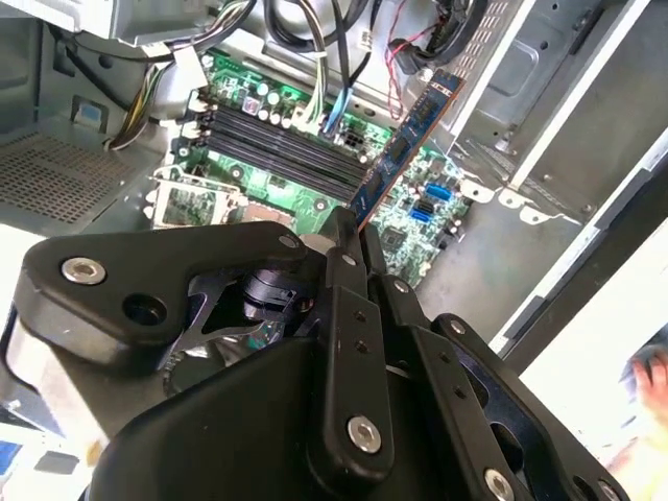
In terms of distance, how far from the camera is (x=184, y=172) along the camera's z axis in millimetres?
319

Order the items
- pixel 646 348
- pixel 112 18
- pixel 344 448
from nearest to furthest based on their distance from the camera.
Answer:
pixel 344 448, pixel 112 18, pixel 646 348

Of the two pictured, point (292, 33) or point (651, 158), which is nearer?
point (651, 158)

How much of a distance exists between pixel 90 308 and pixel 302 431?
39 mm

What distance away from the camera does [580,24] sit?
0.299m

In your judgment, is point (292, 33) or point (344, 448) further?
point (292, 33)

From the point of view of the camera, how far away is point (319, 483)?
0.201 feet

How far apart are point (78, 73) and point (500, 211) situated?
337mm

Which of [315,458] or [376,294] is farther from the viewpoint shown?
[376,294]

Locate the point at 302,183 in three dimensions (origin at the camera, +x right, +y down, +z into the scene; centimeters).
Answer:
(-2.5, -5.5, 33.9)

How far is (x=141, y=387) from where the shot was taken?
6.8 cm

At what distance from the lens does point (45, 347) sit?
6.6 centimetres

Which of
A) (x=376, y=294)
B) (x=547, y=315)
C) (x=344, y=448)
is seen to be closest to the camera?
(x=344, y=448)

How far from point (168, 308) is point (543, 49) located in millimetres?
341

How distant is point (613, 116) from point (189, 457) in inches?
11.24

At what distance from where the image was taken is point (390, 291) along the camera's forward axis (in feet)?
0.395

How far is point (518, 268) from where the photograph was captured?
0.278 m

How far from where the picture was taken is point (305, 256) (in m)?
0.114

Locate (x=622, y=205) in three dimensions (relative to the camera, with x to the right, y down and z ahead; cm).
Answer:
(13.9, -2.2, 19.7)

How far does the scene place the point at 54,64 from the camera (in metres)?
0.304

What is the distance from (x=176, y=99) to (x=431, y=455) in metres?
0.319

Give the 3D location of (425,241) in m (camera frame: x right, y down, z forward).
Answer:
(0.084, -0.007, 0.375)
